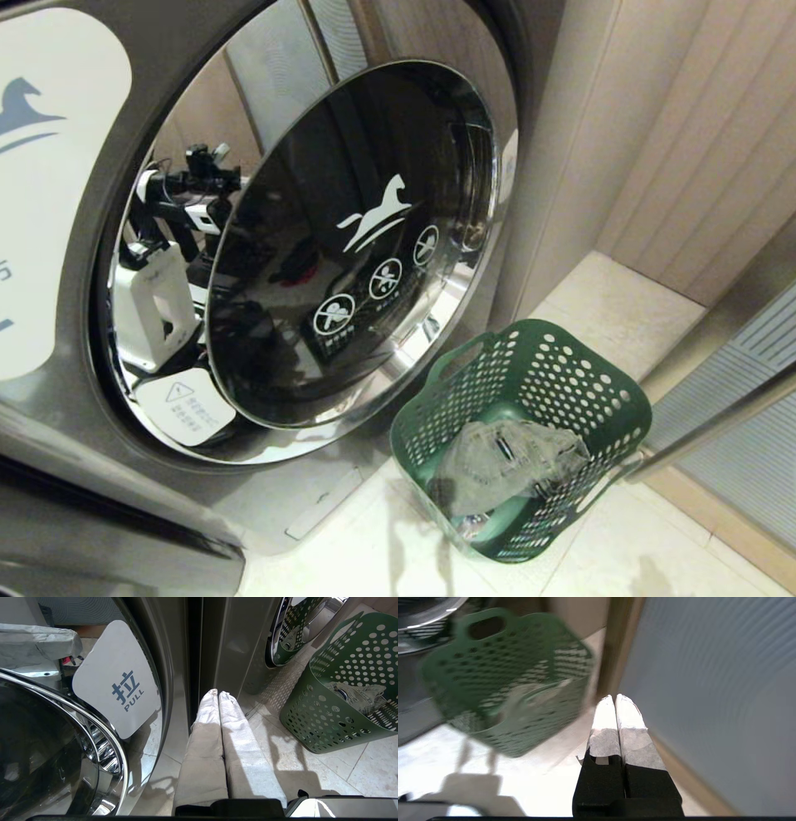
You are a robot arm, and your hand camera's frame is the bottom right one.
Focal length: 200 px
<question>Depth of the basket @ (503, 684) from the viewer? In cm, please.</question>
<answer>69.5cm</answer>
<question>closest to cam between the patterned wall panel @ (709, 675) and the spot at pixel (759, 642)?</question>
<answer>The spot at pixel (759, 642)</answer>
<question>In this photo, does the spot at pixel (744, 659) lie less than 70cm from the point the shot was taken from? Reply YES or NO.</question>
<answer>YES</answer>
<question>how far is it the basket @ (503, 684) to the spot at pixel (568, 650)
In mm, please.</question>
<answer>261mm</answer>
